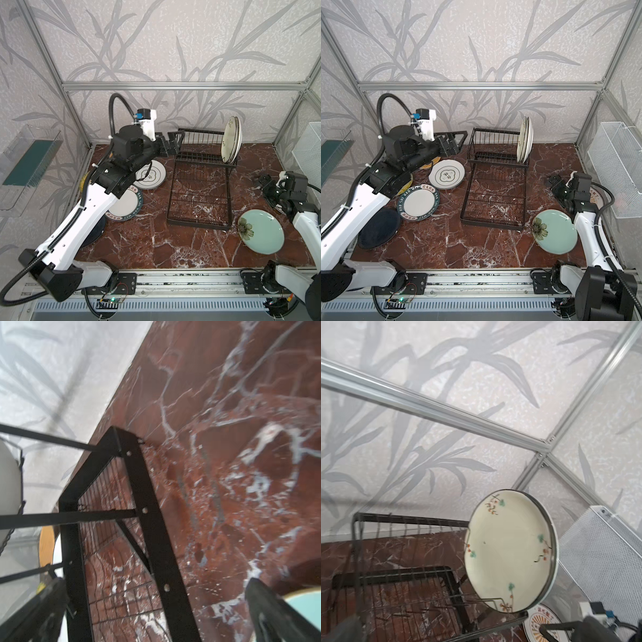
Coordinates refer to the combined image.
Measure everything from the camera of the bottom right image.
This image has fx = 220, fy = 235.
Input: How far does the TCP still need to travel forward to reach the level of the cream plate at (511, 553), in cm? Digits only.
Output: 24.7
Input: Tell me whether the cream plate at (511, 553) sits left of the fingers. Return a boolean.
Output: False
